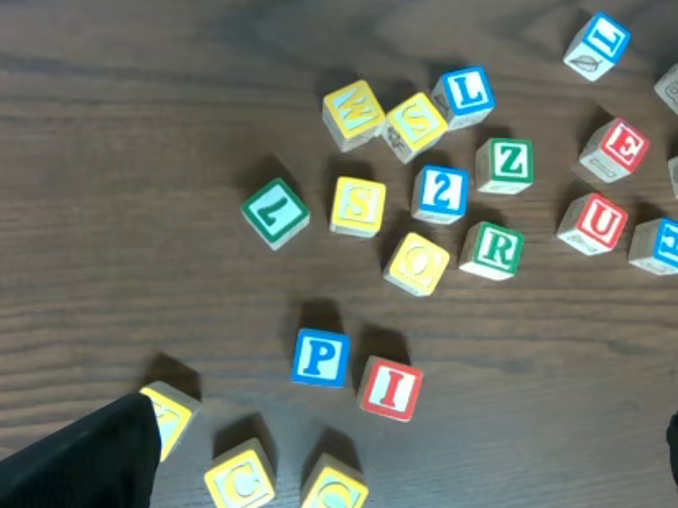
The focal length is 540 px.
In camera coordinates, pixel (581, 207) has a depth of 342 mm.
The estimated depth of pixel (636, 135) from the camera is 347 mm.
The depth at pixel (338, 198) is 328 mm.
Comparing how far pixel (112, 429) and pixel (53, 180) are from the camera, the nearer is pixel (112, 429).
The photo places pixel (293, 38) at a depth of 371 mm.
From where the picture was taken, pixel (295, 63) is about 369 mm away.
